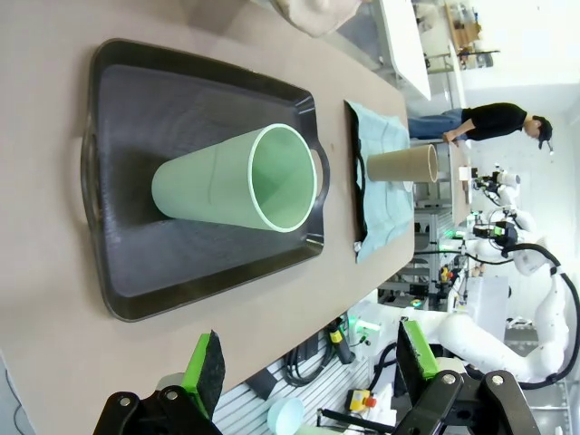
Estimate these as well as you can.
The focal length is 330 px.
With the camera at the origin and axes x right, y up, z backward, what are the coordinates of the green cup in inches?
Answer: [-1.7, 0.9, -9.4]
